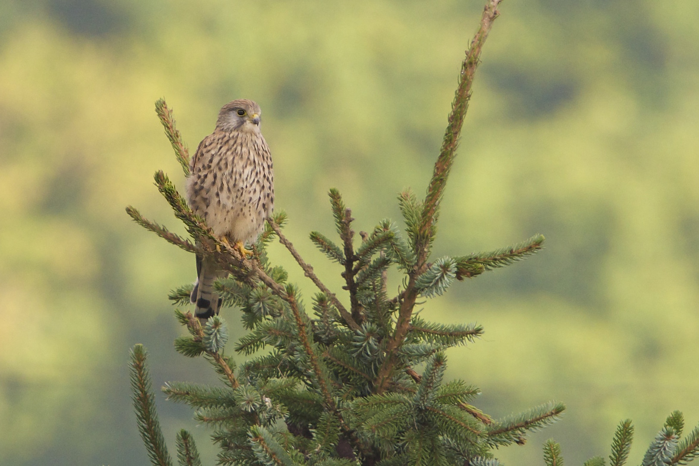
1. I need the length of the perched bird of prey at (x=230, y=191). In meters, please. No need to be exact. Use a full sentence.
Based on the photo, the length of the perched bird of prey at (x=230, y=191) is estimated at 0.4 m.
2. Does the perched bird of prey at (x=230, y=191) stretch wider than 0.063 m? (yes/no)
Yes
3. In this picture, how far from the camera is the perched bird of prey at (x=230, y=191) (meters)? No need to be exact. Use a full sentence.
The perched bird of prey at (x=230, y=191) lies at roughly 1.7 m from the camera.
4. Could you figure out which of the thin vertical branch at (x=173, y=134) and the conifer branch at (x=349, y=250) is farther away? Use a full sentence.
Ranking the thin vertical branch at (x=173, y=134) and the conifer branch at (x=349, y=250) by depth, the farther comes out as the thin vertical branch.
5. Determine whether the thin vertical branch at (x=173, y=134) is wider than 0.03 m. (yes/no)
No
